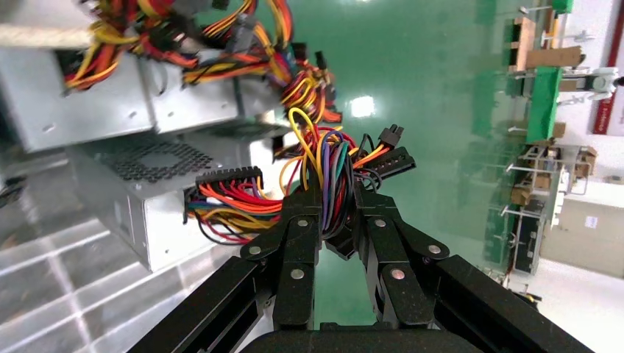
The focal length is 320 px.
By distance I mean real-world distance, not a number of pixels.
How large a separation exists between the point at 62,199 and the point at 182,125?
0.19 meters

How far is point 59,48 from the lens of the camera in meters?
0.21

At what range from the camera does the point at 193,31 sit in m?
0.20

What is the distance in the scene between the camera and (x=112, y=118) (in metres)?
0.24

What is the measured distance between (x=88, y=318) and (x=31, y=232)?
4.98 inches

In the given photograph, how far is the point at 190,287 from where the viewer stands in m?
0.48

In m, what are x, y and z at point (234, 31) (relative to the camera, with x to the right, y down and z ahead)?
(-0.071, -0.132, 0.283)

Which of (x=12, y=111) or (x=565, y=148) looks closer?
(x=12, y=111)

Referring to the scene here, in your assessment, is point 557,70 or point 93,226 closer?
point 93,226

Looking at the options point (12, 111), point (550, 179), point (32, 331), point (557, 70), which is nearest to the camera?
point (12, 111)

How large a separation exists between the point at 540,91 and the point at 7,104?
16.374ft

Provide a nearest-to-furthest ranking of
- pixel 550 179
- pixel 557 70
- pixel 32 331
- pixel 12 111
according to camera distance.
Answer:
pixel 12 111
pixel 32 331
pixel 557 70
pixel 550 179

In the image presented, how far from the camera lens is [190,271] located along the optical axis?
1.566ft

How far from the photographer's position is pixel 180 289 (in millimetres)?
470

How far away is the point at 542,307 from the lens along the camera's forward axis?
4.55 metres

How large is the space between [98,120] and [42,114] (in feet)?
0.11

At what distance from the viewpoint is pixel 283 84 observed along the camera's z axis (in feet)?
0.89

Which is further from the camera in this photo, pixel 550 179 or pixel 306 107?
pixel 550 179

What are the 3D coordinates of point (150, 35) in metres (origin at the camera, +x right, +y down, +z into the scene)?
(-0.096, -0.085, 0.187)

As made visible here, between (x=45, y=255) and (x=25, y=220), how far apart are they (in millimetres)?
43

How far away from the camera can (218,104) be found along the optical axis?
298mm

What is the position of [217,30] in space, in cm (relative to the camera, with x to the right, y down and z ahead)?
(-9.9, -15.3, 32.7)

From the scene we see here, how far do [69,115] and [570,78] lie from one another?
527.6 cm
